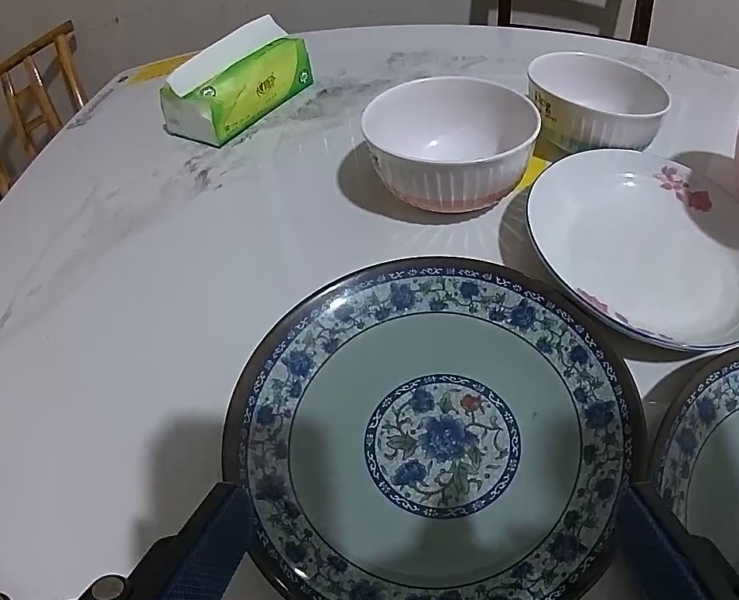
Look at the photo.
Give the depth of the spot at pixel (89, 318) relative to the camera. 31.5 cm
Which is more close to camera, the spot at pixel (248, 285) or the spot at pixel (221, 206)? the spot at pixel (248, 285)
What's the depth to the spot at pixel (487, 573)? 17.1 cm
